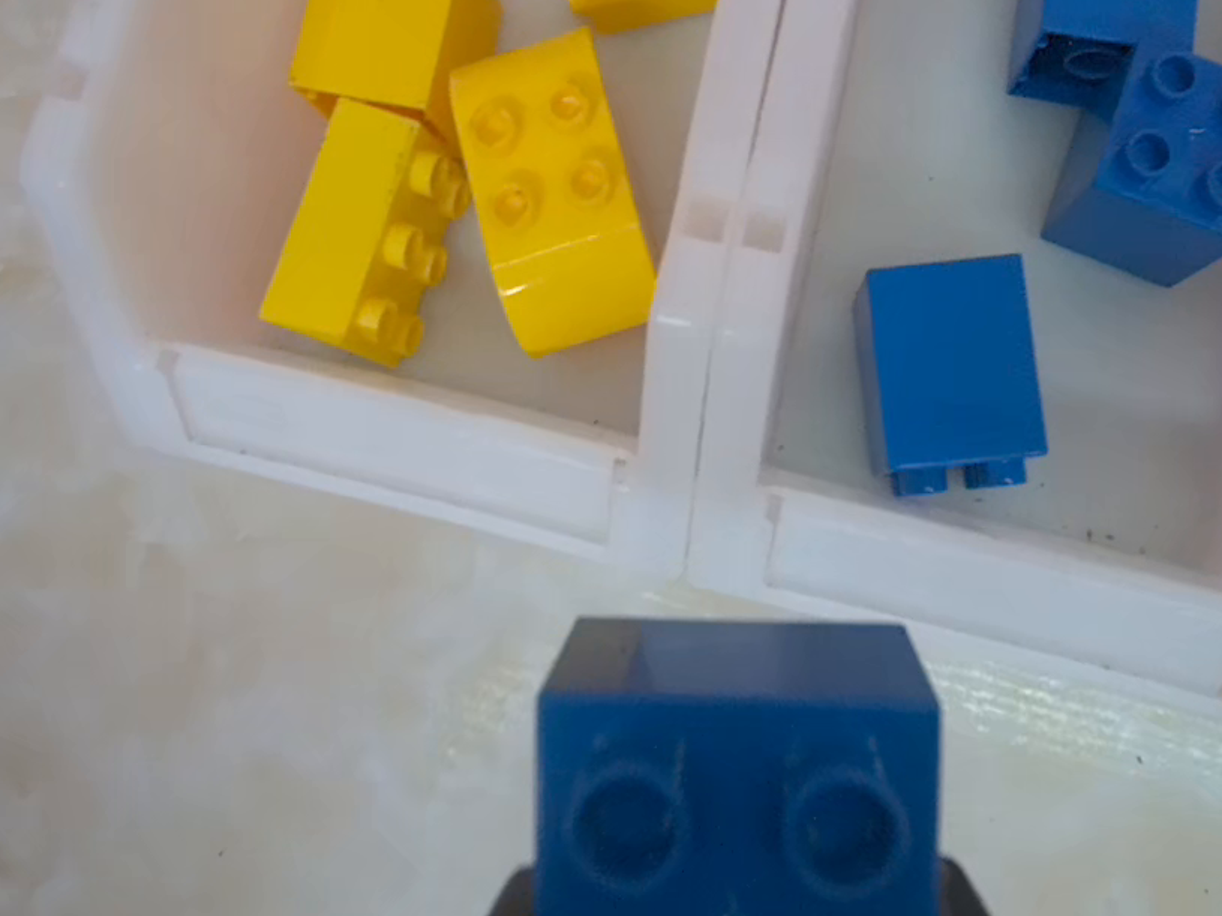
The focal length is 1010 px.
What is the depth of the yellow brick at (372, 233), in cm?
20.0
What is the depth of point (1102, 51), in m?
0.224
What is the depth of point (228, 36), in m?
0.200
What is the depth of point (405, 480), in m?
0.201
